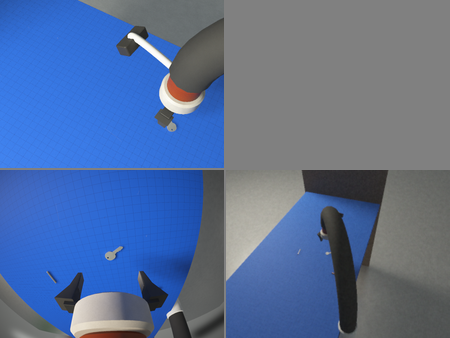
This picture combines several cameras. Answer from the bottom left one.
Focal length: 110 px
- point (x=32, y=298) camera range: 365 mm.
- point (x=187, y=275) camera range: 1563 mm.
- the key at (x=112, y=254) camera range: 238 mm.
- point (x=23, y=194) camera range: 155 mm.
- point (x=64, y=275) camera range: 279 mm.
